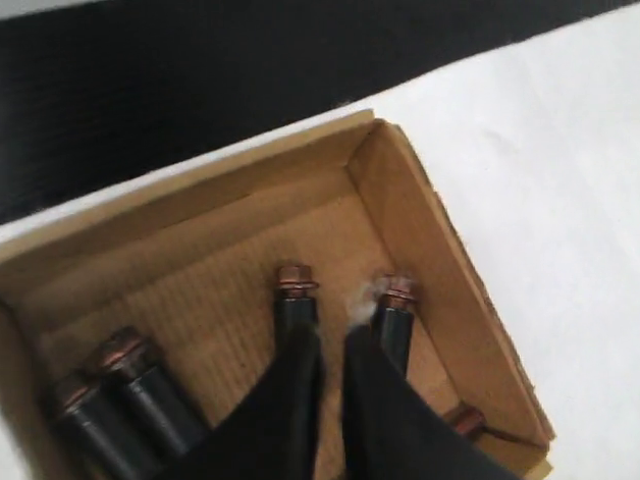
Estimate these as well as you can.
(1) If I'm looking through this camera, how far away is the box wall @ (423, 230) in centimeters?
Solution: 21.0 centimeters.
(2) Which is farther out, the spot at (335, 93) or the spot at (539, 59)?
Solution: The spot at (539, 59).
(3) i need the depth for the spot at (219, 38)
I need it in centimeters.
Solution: 23.1 centimeters.
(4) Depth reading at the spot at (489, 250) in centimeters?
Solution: 26.2 centimeters.
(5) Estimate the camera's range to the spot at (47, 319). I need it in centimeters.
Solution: 18.6 centimeters.
